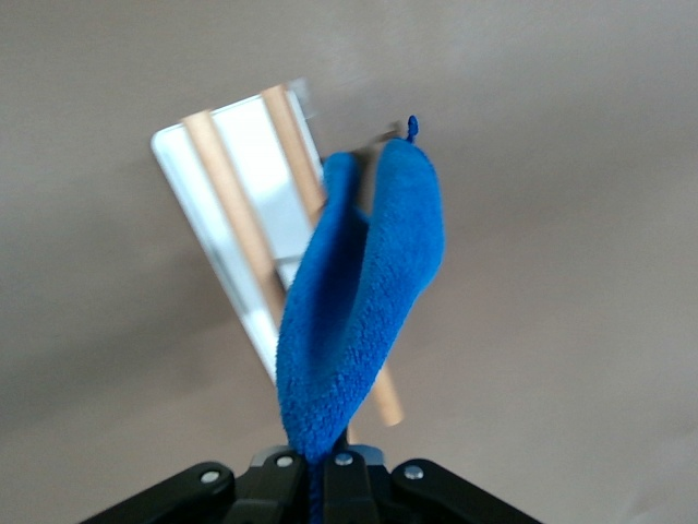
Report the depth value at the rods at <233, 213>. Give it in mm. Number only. 195
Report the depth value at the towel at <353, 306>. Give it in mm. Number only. 152
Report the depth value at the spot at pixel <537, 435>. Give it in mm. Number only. 514
